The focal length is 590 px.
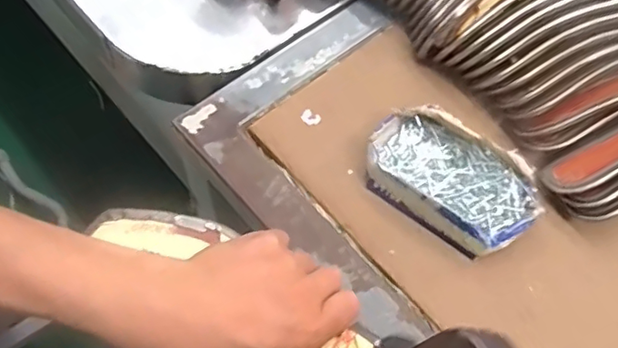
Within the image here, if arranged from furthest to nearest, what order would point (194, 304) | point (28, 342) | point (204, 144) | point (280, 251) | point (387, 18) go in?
point (28, 342)
point (387, 18)
point (204, 144)
point (280, 251)
point (194, 304)

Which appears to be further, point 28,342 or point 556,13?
point 28,342

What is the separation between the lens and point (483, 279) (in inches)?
16.98

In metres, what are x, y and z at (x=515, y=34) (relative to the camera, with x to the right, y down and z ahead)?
(0.168, -0.113, 0.477)

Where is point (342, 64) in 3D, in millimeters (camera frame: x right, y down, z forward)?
(29, -96, 517)

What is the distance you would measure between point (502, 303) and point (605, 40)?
0.228 m

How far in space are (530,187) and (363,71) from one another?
17.2 centimetres

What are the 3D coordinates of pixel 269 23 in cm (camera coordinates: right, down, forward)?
(-3.7, -14.1, 54.8)

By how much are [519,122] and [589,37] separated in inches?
3.51

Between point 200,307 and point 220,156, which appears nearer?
point 200,307

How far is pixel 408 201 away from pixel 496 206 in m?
0.066

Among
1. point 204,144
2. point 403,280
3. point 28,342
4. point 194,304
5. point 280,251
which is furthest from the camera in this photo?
point 28,342

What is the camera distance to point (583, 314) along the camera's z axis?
16.78 inches

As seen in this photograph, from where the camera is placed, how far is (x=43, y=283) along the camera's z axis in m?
0.272

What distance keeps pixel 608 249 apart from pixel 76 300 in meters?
0.378

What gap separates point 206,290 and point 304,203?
6.34 inches

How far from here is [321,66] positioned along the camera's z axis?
516 millimetres

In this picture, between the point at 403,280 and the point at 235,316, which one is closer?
the point at 235,316

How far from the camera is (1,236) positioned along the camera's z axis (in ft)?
0.892

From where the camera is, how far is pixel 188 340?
299 mm

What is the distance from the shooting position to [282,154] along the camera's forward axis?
476mm

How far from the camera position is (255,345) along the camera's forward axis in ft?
1.015

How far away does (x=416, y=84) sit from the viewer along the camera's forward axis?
0.504 metres
